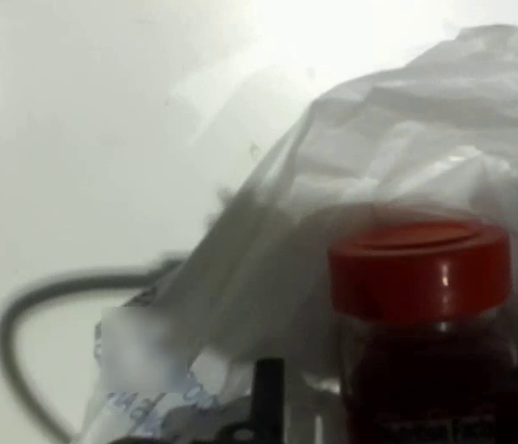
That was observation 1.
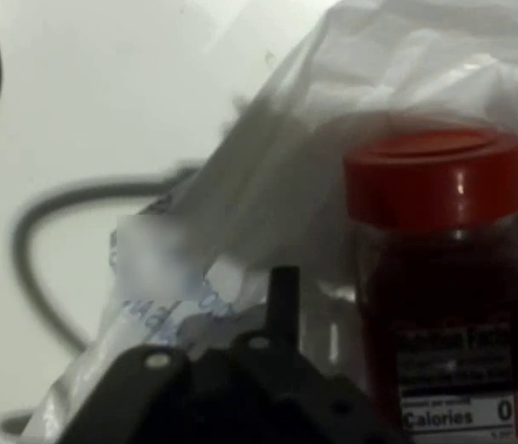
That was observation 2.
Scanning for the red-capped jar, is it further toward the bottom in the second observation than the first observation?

no

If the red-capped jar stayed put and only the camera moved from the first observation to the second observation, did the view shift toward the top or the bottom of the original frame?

the bottom

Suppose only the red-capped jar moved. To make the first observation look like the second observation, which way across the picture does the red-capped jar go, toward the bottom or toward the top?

toward the top

